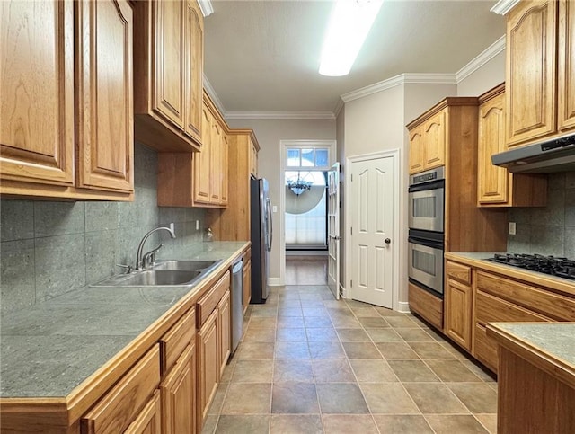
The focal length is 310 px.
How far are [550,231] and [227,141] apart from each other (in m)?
3.54

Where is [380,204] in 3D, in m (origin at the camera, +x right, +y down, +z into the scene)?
(1.24, -0.17, 4.05)

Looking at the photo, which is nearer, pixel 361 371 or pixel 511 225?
pixel 361 371

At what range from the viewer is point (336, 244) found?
4.57m

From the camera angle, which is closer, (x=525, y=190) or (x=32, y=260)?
(x=32, y=260)

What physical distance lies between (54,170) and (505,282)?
2664mm

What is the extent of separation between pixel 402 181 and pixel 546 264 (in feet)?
6.29

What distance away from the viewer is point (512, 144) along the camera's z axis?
2.31 m

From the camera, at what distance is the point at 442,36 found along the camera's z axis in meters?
2.97

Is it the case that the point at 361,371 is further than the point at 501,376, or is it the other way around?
the point at 361,371

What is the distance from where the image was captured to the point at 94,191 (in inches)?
43.9

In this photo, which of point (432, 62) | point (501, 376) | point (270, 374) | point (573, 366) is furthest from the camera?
point (432, 62)

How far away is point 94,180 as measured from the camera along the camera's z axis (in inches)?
42.9

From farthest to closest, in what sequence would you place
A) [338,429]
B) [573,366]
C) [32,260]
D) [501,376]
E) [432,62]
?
1. [432,62]
2. [338,429]
3. [32,260]
4. [501,376]
5. [573,366]

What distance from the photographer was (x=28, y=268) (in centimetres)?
120

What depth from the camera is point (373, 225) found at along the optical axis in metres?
4.14

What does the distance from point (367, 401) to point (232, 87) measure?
12.6 feet

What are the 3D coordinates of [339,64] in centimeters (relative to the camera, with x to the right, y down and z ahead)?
(57, -168, 337)

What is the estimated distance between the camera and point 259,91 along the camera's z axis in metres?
4.25

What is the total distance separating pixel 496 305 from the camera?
2.29m

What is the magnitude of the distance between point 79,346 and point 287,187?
892 centimetres

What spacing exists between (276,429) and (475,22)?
3609 mm

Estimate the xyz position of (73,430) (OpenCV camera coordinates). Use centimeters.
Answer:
(-47, 47, 67)
